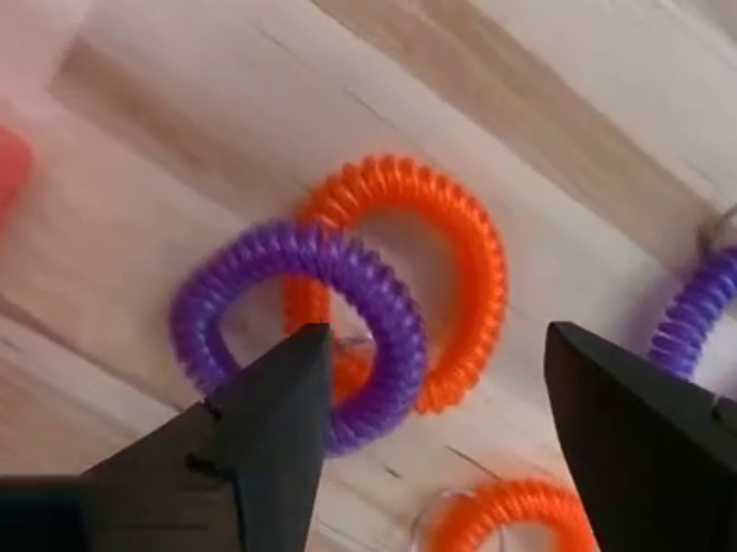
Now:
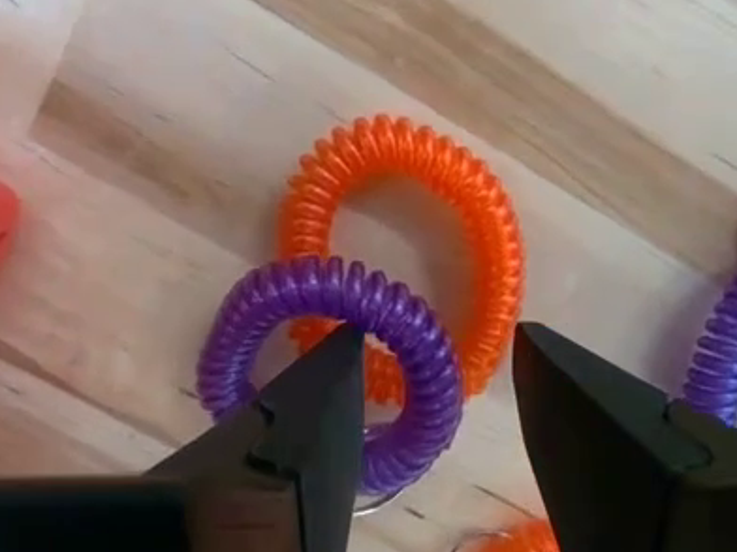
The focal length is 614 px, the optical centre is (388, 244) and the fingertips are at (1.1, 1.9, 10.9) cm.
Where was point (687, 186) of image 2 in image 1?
[660, 188]
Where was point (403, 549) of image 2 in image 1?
[377, 505]
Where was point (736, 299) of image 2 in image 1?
[694, 290]
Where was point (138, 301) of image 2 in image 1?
[143, 262]
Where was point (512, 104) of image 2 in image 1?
[516, 101]
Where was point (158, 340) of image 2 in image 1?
[159, 300]
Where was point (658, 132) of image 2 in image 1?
[641, 138]
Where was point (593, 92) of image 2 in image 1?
[589, 98]
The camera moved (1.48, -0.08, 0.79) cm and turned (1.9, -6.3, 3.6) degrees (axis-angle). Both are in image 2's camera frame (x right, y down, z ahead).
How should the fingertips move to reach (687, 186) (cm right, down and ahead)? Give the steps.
Same point in image 1: (660, 188)
Lens distortion: small
Corrected for the turn = (660, 188) rotated by (-1.9, 6.3, -3.6) degrees = (740, 186)
Shift in x = 740 - 687 = 53 px
Pixels from centre = 740 - 388 = 352 px
Depth = (focal length × move right - pixels from centre × move ahead) / shift = (614 × 1.48 - 352 × 0.79) / 53 = (908.72 - 278.08) / 53 = 630.64 / 53 = 11.9 cm
Right of the camera = (x - centre x) × depth / focal length = (687 - 388) × 11.9 / 614 = 5.8 cm
Down from the camera = (y - centre y) × depth / focal length = (186 - 244) × 11.9 / 614 = -1.1 cm
From the fingertips = (right, down, depth) - fingertips = (5.8, -1.1, 11.9) - (1.1, 1.9, 10.9) = (4.7, -3.0, 1.0) cm
Between the fingers? no
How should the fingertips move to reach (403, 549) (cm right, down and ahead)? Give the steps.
Same point in image 1: (377, 505)
Lens distortion: small
Corrected for the turn = (377, 505) rotated by (-1.9, 6.3, -3.6) degrees = (462, 529)
Shift in x = 462 - 403 = 59 px
Pixels from centre = 462 - 388 = 74 px
Depth = (focal length × move right - pixels from centre × move ahead) / shift = (614 × 1.48 - 74 × 0.79) / 59 = (908.72 - 58.46) / 59 = 850.26 / 59 = 14.4 cm
Right of the camera = (x - centre x) × depth / focal length = (403 - 388) × 14.4 / 614 = 0.4 cm
Down from the camera = (y - centre y) × depth / focal length = (549 - 244) × 14.4 / 614 = 7.2 cm
From the fingertips = (right, down, depth) - fingertips = (0.4, 7.2, 14.4) - (1.1, 1.9, 10.9) = (-0.7, 5.3, 3.5) cm
Between the fingers? no
